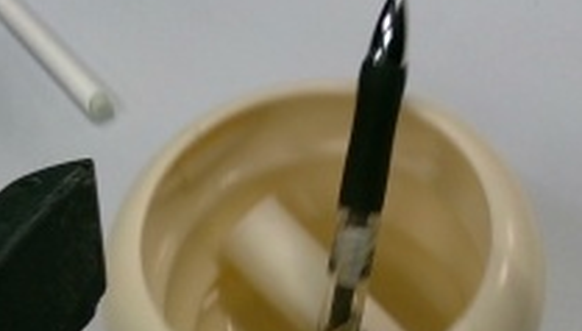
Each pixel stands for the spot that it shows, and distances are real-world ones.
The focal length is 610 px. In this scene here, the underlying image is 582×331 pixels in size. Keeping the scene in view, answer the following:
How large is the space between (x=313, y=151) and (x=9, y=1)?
0.871 feet

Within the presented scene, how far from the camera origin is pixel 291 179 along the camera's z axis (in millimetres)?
186

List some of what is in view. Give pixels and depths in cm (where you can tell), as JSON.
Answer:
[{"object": "cup", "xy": [497, 271], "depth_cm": 12.3}, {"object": "white stick", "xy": [277, 257], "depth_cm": 18.0}, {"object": "black pen", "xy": [366, 157]}]

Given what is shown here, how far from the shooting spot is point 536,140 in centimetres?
26.4

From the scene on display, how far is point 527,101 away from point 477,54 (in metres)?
0.039

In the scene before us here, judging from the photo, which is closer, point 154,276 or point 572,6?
point 154,276

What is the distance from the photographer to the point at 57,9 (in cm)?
36.7

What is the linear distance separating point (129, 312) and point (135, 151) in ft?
0.557

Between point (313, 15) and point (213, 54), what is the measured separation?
0.060 metres

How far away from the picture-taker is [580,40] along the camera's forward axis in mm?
300

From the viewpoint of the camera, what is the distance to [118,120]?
0.301 meters

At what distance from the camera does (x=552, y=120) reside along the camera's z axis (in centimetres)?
27.0

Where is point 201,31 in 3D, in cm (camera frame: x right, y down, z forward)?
(-4.9, -7.5, 33.8)

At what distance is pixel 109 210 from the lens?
0.268 meters

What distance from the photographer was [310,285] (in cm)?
17.6

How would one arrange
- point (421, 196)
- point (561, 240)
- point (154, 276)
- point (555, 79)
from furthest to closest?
point (555, 79) > point (561, 240) > point (421, 196) > point (154, 276)

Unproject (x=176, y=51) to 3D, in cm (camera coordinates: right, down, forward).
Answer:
(-6.2, -6.2, 33.0)

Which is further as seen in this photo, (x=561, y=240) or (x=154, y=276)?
(x=561, y=240)
